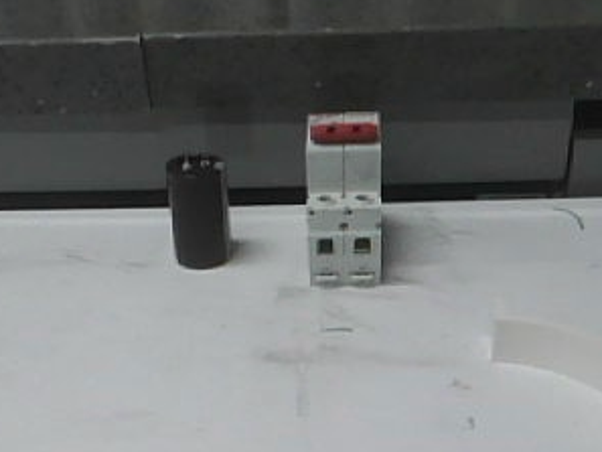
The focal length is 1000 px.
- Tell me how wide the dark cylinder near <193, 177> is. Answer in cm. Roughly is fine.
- The width across the dark cylinder near <193, 177> works out to 3 centimetres.
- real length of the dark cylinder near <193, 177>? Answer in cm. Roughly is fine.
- At full length, the dark cylinder near <193, 177> measures close to 6 centimetres.
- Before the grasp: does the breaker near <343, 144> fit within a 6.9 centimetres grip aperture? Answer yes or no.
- yes
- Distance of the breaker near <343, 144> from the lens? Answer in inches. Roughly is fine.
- Looking through the camera, the breaker near <343, 144> is about 18 inches away.
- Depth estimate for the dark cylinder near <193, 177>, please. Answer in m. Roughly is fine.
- The camera sees the dark cylinder near <193, 177> at a depth of 0.49 metres.
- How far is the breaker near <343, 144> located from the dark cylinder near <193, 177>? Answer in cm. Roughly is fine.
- A string stretched from the breaker near <343, 144> to the dark cylinder near <193, 177> would measure 8 centimetres.
